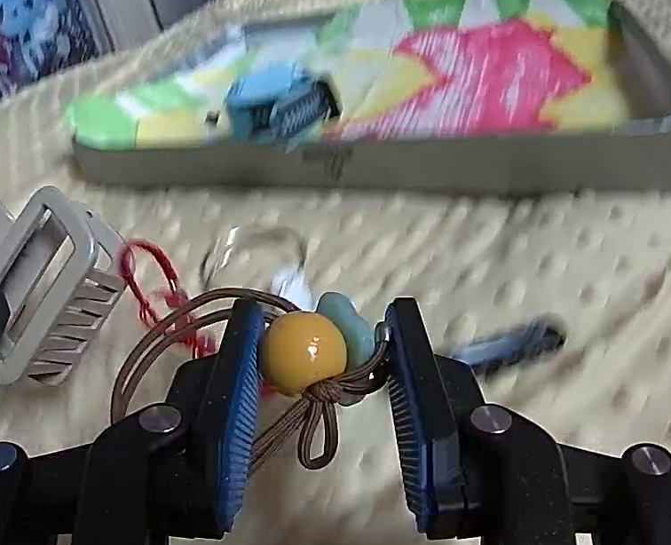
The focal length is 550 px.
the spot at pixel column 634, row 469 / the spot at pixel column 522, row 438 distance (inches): 0.7
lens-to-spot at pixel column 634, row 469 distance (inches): 2.7
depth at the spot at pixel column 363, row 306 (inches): 7.9
